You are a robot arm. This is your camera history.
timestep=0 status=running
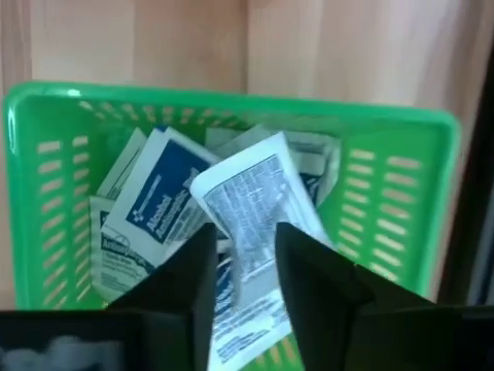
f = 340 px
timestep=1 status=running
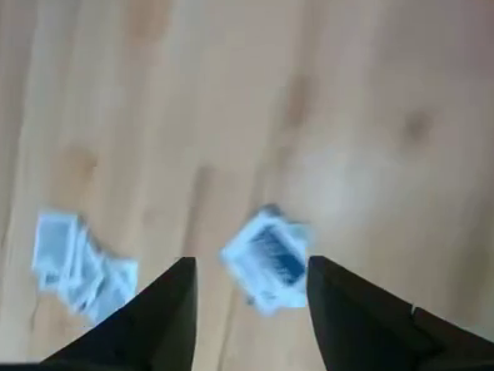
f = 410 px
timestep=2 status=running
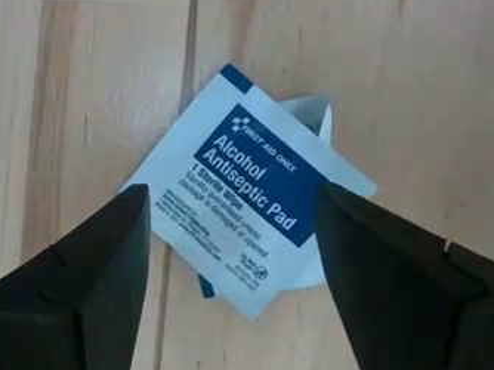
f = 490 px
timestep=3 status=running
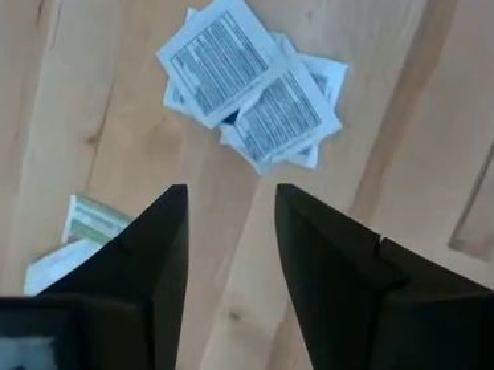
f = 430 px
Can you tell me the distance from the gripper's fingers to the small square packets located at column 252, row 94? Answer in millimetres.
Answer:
100
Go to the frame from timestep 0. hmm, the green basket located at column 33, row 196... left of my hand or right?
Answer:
left
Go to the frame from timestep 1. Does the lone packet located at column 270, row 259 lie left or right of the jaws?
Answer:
right
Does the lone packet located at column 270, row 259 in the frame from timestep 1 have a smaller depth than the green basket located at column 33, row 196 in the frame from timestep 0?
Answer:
no
